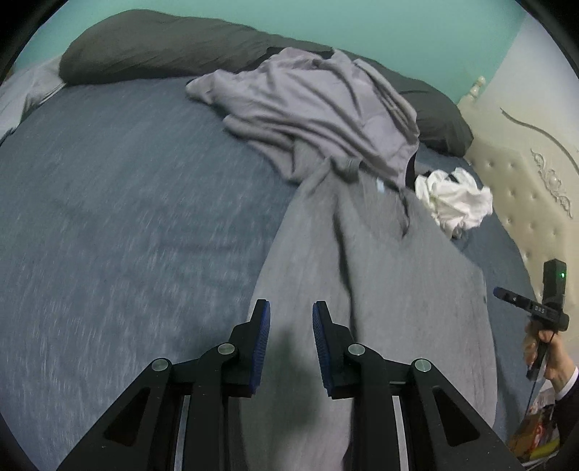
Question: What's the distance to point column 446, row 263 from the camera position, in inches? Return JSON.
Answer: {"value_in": 13.2}

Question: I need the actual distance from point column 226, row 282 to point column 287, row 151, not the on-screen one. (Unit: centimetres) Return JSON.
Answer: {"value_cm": 24.2}

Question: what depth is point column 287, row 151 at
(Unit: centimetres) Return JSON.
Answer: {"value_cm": 35.3}

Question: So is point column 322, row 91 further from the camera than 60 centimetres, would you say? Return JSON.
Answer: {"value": false}

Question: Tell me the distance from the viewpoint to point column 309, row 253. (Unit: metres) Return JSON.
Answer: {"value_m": 0.263}

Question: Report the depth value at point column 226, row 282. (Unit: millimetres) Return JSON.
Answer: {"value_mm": 228}

